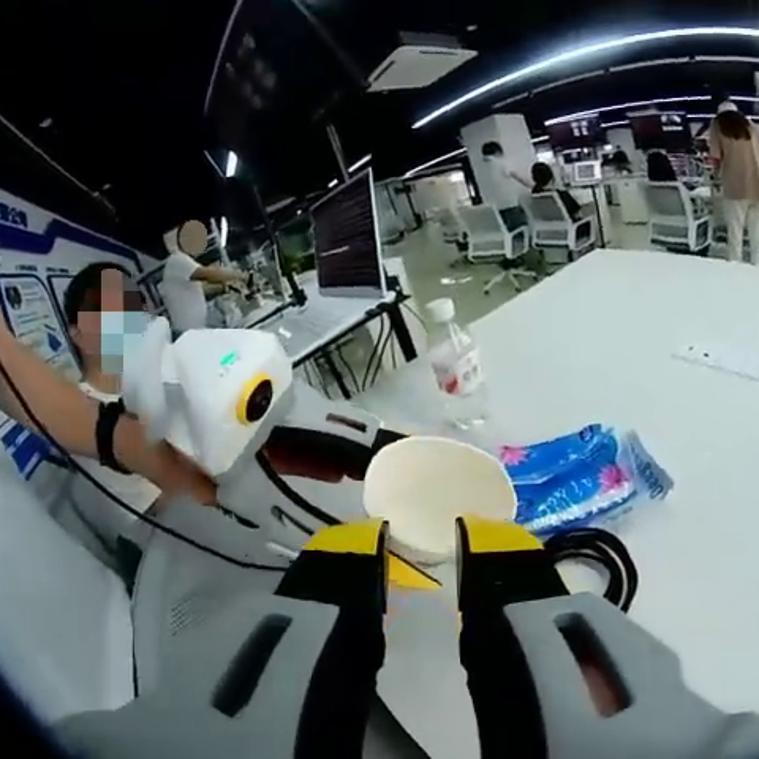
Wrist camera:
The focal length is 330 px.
At a constant speed, which of the blue tissue packet at (581, 478) or the cup at (426, 481) would the camera reach later if heading straight for it? The blue tissue packet.
On which side should I place a label so it sits over the blue tissue packet at (581, 478), left or right? Right.
In a mirrored copy of this image, which would be further left, the blue tissue packet at (581, 478) or the bottle at (454, 362)? The blue tissue packet.
Assuming identical actual sizes, which would cover more pixels: the cup at (426, 481) or the bottle at (454, 362)? The cup.
